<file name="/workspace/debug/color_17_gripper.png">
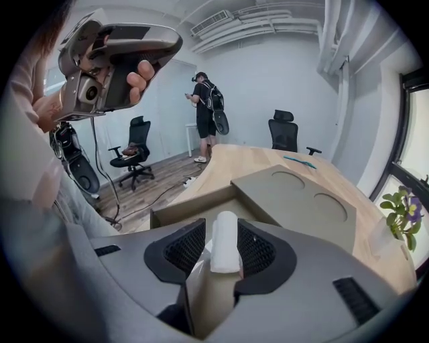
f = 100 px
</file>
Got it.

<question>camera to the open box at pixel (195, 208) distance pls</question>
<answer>The picture puts the open box at pixel (195, 208) at a depth of 7 in.</answer>
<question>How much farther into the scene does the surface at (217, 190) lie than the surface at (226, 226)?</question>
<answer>The surface at (217, 190) is farther from the camera than the surface at (226, 226) by 3 in.</answer>
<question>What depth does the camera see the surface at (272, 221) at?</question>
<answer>In camera coordinates, the surface at (272, 221) has a depth of 5 in.</answer>
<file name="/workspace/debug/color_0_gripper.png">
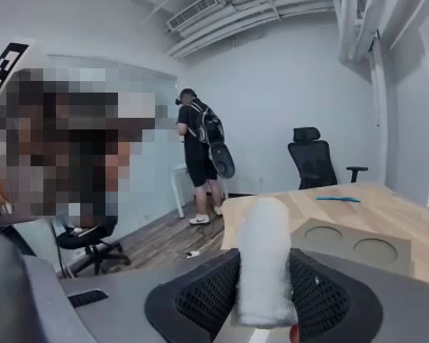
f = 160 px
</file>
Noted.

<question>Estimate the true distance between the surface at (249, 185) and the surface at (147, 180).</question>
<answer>Going straight from the surface at (249, 185) to the surface at (147, 180) covers 63 in.</answer>
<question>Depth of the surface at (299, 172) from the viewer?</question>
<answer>In camera coordinates, the surface at (299, 172) has a depth of 56 in.</answer>
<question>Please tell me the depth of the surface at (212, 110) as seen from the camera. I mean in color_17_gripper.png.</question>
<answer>The surface at (212, 110) appears at a camera distance of 60 in.</answer>
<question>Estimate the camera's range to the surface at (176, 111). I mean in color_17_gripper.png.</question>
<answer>Measured from the camera, the surface at (176, 111) is 83 in away.</answer>
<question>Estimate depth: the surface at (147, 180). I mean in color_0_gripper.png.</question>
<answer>The range from the camera to the surface at (147, 180) is 97 in.</answer>
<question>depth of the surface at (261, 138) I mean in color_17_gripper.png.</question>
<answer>The depth of the surface at (261, 138) is 79 in.</answer>
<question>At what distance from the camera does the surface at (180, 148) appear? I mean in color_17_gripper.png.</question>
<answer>From where the picture was taken, the surface at (180, 148) is about 99 in away.</answer>
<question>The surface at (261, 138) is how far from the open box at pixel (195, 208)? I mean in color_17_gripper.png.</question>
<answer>The surface at (261, 138) lies at a distance from the open box at pixel (195, 208) of about 86 in.</answer>
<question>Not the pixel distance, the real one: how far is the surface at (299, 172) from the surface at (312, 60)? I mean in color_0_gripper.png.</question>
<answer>The vector from the surface at (299, 172) to the surface at (312, 60) has a length of 61 in.</answer>
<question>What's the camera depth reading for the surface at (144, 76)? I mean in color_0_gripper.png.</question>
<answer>The picture puts the surface at (144, 76) at a depth of 94 in.</answer>
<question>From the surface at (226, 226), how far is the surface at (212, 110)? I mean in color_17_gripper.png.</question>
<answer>The 3D distance between the surface at (226, 226) and the surface at (212, 110) comes to 69 in.</answer>
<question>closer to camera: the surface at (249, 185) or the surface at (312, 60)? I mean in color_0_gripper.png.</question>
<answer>The surface at (249, 185) and the surface at (312, 60) differ in depth, and the closer of them is the surface at (312, 60).</answer>
